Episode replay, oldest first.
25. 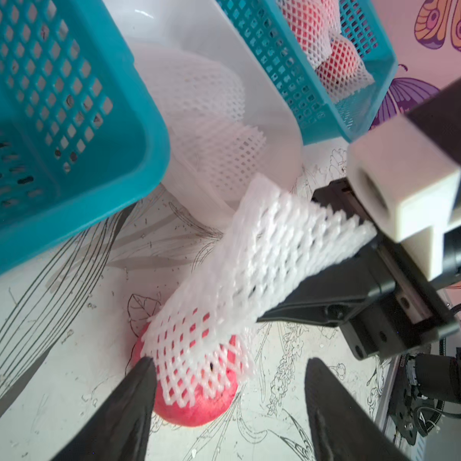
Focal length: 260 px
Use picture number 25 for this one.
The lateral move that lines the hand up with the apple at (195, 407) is 0.9 in to the left.
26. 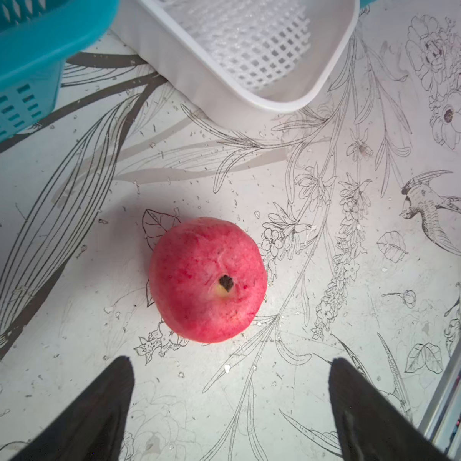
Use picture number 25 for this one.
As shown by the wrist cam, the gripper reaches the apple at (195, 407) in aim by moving down.
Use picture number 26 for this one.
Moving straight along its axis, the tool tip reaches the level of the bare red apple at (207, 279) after 1.8 in.
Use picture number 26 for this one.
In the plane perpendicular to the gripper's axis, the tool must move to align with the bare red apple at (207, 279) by 0.5 in to the left and 0.2 in up.
